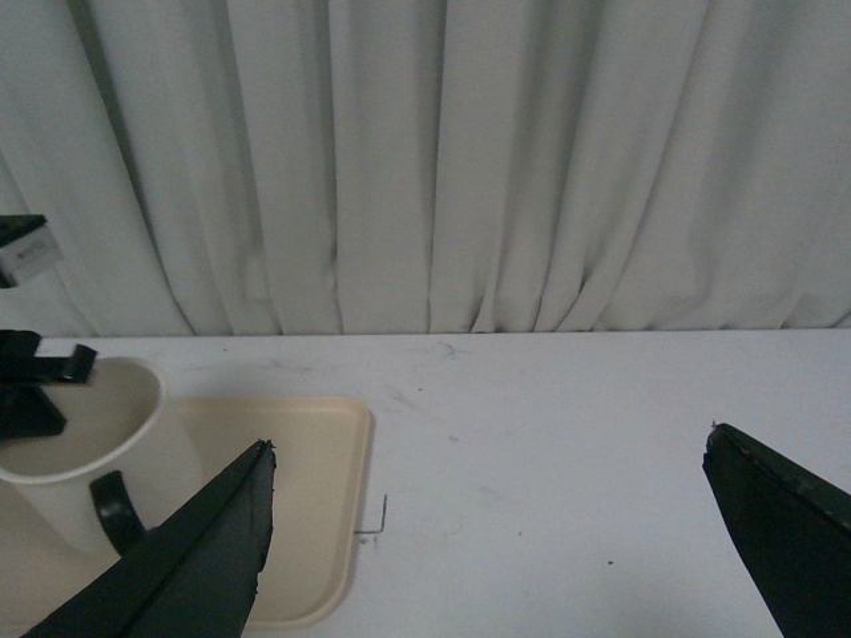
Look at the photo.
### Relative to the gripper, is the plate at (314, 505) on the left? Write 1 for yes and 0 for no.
1

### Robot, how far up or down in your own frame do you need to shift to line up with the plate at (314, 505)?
down by 257 millimetres

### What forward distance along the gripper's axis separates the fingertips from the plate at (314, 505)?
209 millimetres

